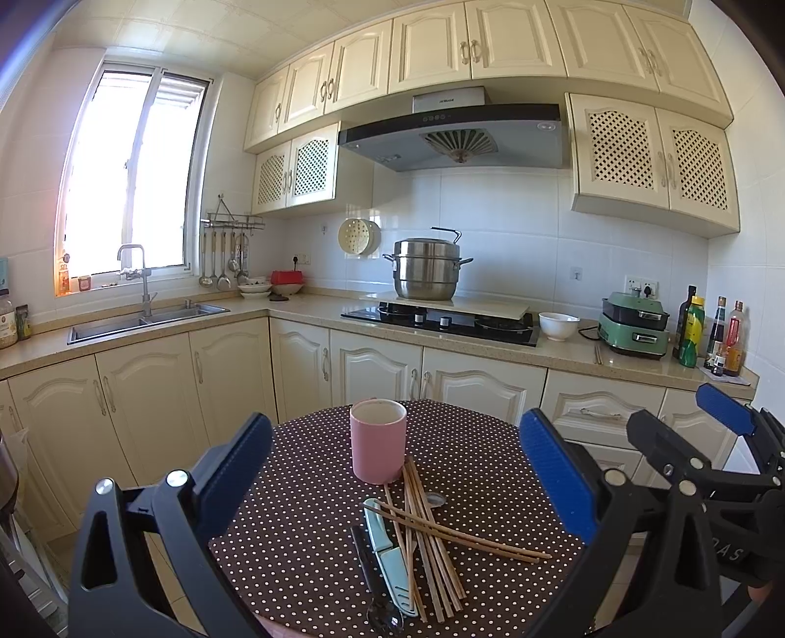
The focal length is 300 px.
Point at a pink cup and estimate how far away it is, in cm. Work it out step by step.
Location: (380, 459)
Endpoints: (351, 441), (405, 441)
Apparent span = 405 − 351 = 54 px
Physical span ≈ 7.6 cm
Distance from the camera = focal length × physical span ÷ apparent span = 300 × 7.6 ÷ 54 = 42.2 cm
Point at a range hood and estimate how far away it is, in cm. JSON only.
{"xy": [451, 127], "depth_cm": 89.0}
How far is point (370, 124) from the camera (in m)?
1.00
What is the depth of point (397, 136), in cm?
100.6
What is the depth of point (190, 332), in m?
1.00
